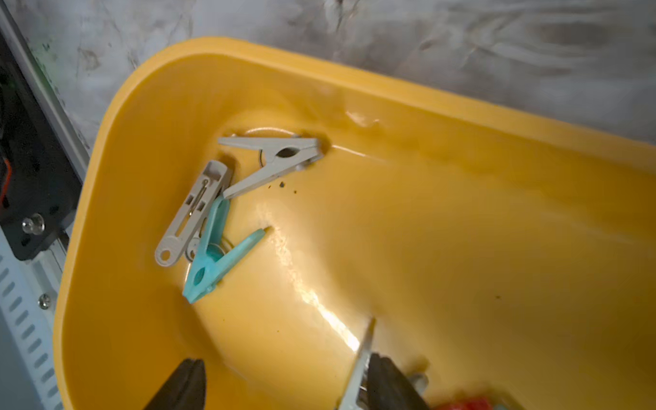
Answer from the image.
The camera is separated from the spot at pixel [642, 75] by 140 mm.
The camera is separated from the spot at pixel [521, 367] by 150 mm.
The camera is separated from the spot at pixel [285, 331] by 171 mm.
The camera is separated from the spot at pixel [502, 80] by 149 mm.
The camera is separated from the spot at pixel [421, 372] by 158 mm.
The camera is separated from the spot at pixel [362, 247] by 160 mm.
